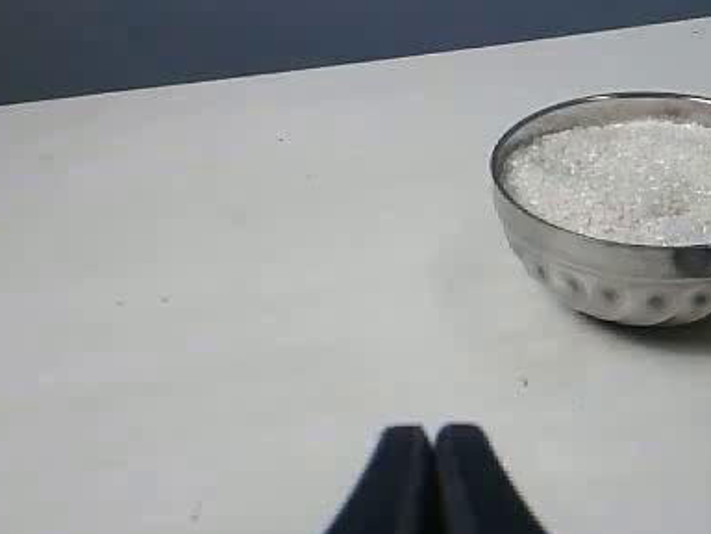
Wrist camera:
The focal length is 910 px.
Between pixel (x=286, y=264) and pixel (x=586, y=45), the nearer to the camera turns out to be pixel (x=286, y=264).
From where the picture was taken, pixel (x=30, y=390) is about 40.6 cm away.
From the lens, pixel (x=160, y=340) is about 42.5 cm away.
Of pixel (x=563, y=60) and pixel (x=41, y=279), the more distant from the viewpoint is pixel (x=563, y=60).
